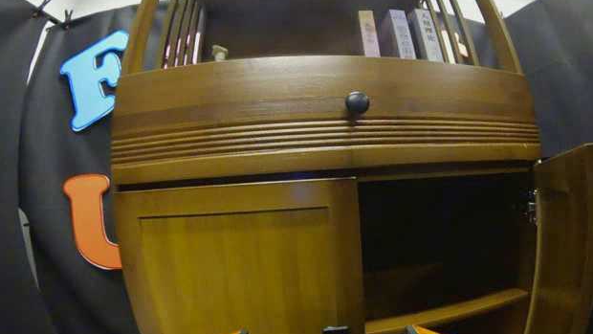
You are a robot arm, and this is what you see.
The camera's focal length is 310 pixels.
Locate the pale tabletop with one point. This photo doesn't show any pale tabletop.
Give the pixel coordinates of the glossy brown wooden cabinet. x=321, y=128
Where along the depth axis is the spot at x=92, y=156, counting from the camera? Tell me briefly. It's 674 mm away.
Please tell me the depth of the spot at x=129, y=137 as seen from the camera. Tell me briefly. Around 286 mm.
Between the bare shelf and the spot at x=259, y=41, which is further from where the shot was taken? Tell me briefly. I'd go with the spot at x=259, y=41.
